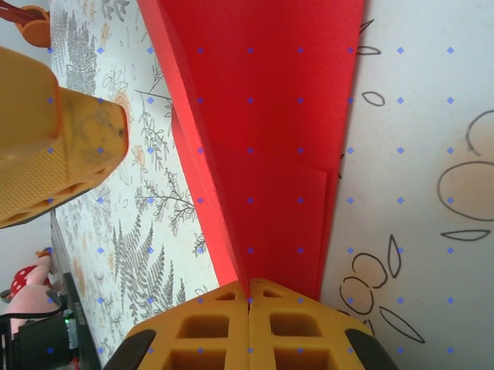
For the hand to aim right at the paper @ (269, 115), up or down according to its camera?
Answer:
up
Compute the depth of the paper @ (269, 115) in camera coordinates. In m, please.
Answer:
0.087 m
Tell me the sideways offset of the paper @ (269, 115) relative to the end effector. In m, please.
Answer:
0.006 m right
